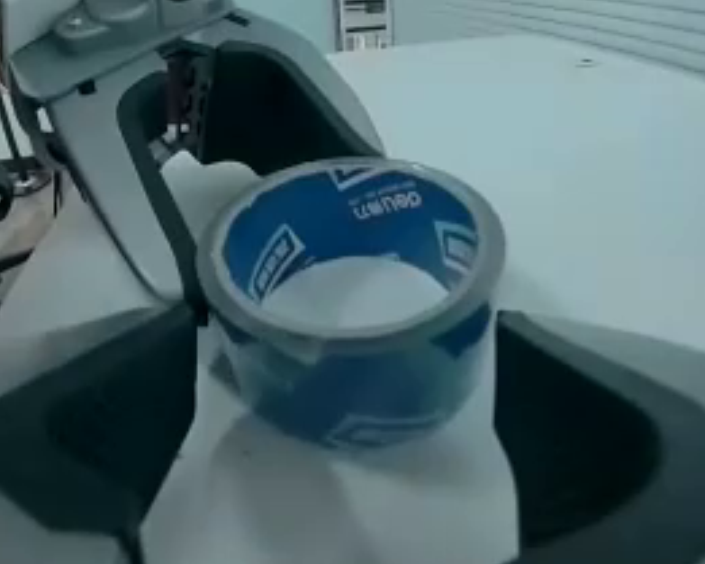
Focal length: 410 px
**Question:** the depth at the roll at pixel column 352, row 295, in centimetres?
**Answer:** 15.6 centimetres.

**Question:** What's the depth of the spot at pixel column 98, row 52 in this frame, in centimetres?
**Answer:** 12.2 centimetres.

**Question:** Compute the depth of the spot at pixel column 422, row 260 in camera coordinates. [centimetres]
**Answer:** 15.8 centimetres.

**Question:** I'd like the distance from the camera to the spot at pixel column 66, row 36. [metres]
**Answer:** 0.111 metres.

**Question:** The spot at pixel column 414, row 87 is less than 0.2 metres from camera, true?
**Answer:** No.

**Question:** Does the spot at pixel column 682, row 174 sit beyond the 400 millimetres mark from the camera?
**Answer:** No.

